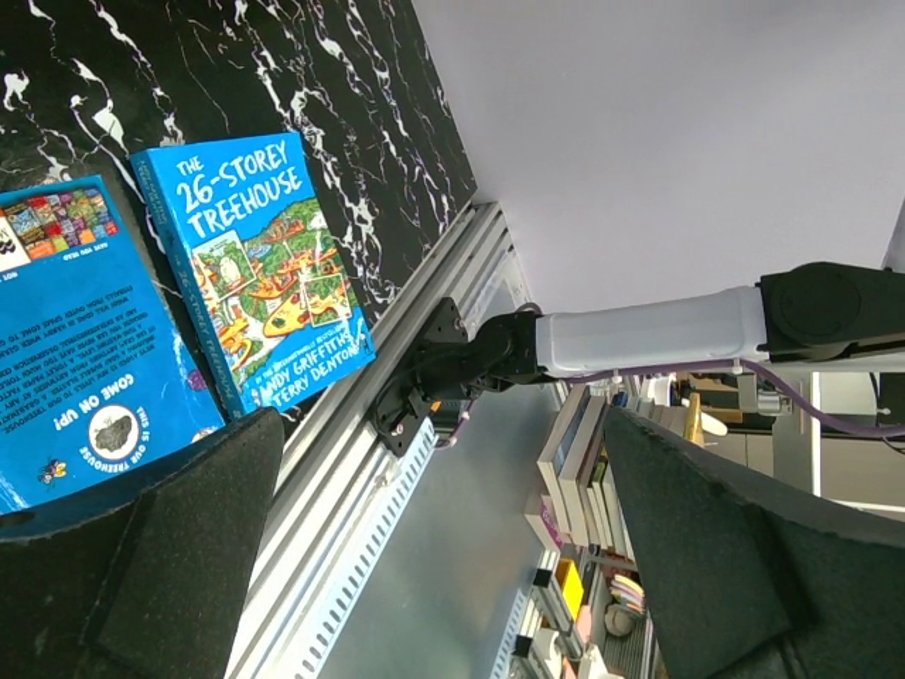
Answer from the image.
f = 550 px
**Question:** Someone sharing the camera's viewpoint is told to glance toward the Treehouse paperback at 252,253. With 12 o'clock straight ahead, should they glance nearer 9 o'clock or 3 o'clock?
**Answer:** 9 o'clock

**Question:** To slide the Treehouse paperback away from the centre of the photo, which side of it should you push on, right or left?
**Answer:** right

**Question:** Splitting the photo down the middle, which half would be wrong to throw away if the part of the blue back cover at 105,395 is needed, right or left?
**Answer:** left

